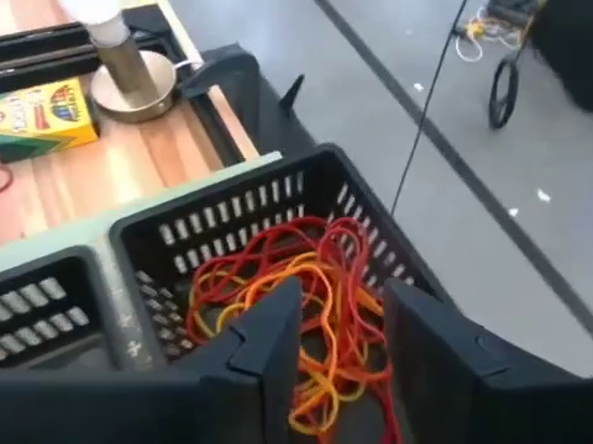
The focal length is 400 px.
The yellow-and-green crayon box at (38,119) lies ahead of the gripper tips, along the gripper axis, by 0.325 meters.
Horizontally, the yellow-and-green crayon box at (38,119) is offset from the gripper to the left.
